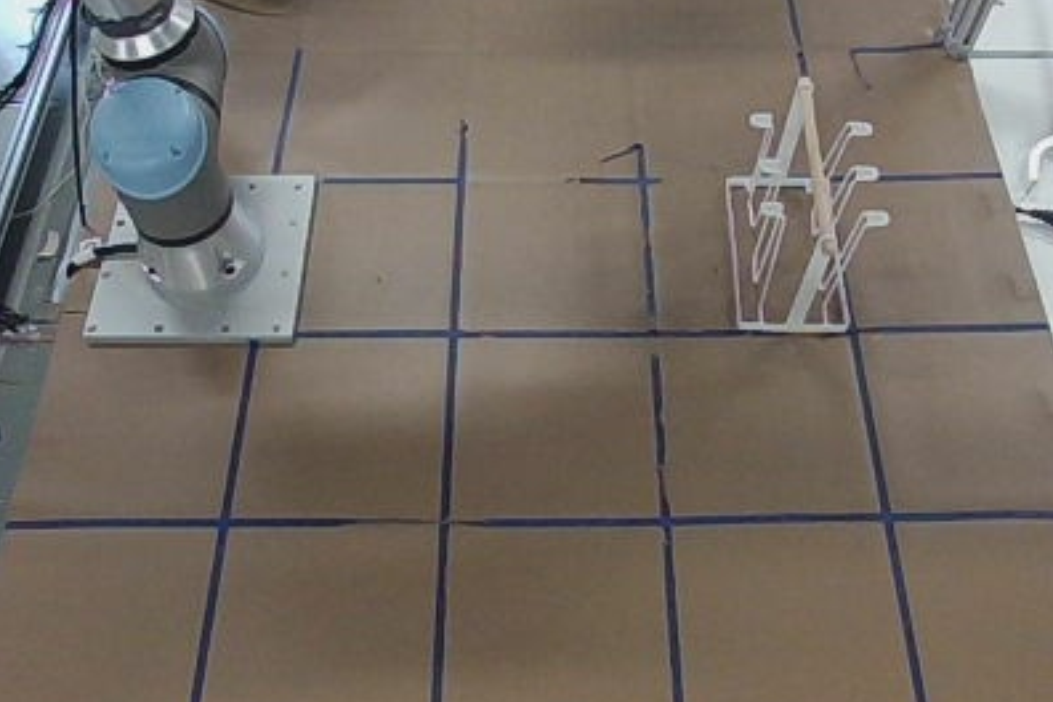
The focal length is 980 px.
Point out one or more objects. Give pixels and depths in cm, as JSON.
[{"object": "white wire cup rack", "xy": [780, 283], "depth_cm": 120.2}]
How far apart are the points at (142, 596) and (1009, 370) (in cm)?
100.7
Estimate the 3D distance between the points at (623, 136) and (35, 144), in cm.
155.5
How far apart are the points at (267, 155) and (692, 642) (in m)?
0.843
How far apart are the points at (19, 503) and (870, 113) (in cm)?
118.4
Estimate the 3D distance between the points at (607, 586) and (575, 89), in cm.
72.6
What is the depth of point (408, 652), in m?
0.997
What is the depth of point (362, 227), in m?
1.265
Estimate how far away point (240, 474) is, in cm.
109.4
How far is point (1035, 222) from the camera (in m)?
1.347
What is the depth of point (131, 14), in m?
1.022
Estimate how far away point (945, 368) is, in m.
1.151
